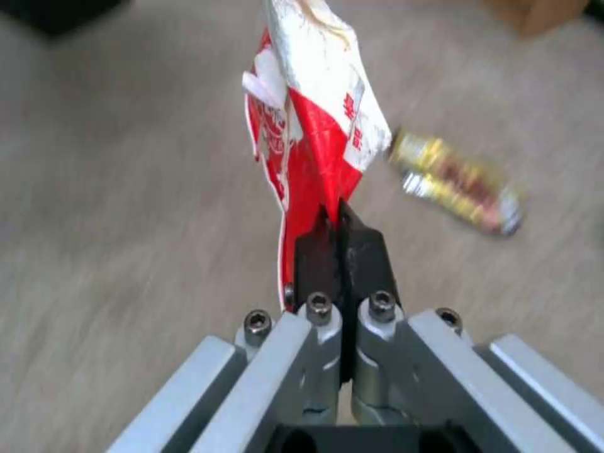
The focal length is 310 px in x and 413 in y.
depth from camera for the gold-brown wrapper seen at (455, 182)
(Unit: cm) That's 41.8 centimeters.
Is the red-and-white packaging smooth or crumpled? Crumpled
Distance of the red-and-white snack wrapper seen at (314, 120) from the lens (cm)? Close to 12.9 centimeters.
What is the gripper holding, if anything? A red-and-white wrapper
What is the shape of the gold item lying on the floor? It is long and narrow, roughly like a bar.
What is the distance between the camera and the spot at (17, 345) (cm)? 25.4 centimeters or so.
